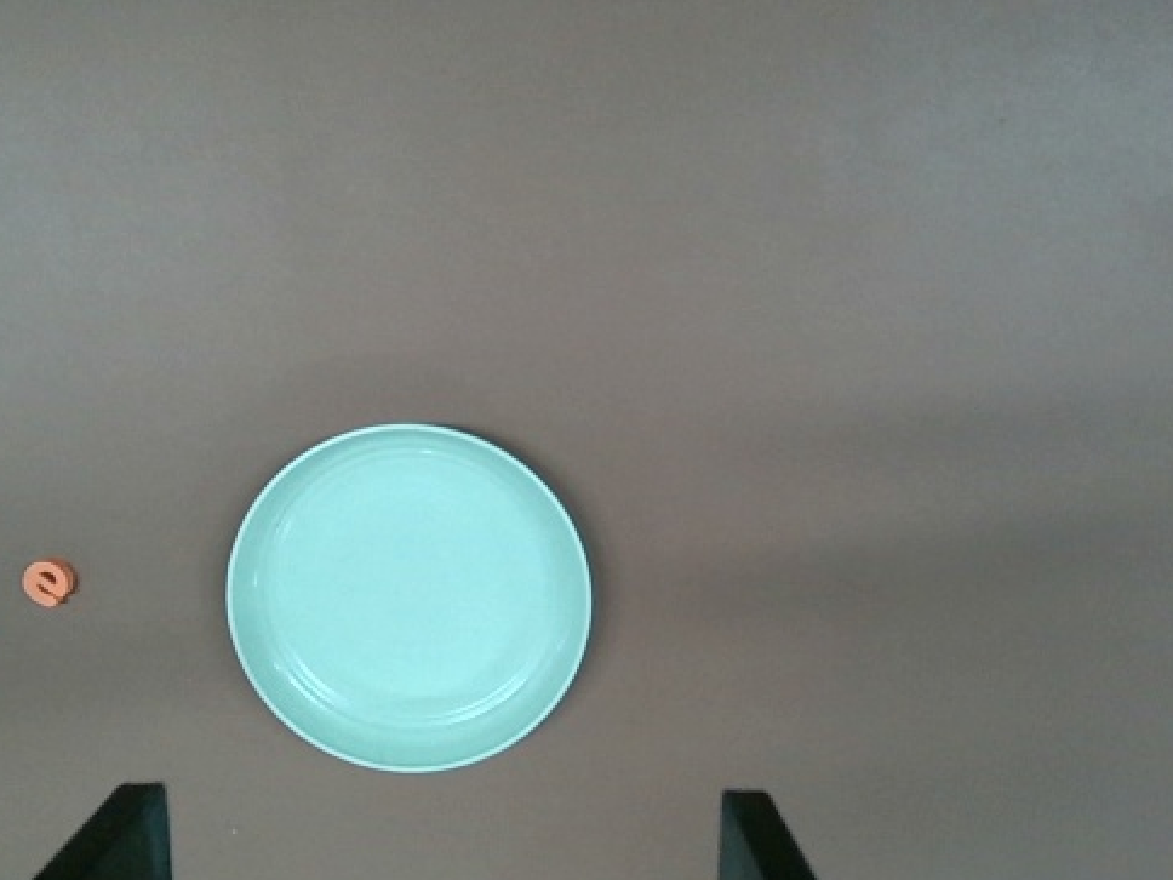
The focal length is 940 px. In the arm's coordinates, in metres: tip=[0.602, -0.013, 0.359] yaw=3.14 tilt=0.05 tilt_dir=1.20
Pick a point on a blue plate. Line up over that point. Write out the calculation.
Blue plate: at (408, 573)
Spot straight below the gripper: (500, 472)
Error right in the picture ≈ -0.053 m
Error up in the picture ≈ -0.058 m
Picture right, in the arm's axes = (cos(yaw), sin(yaw)) = (cos(3.14), sin(3.14)) = (-1.000, 0.002)
Picture up, in the arm's axes = (-sin(yaw), cos(yaw)) = (-0.002, -1.000)
Move = error right * picture right + error up * picture up = -0.053 * (-1.000, 0.002) + (-0.058) * (-0.002, -1.000) = (0.053, 0.058) m
New position = tip + move = (0.602, -0.013) + (0.053, 0.058) = (0.655, 0.045) m
Distance to move = sqrt(0.053^2 + 0.058^2) = 0.079 m
Lined up already (within 0.02 m)? 0.079 >= 0.02, so no
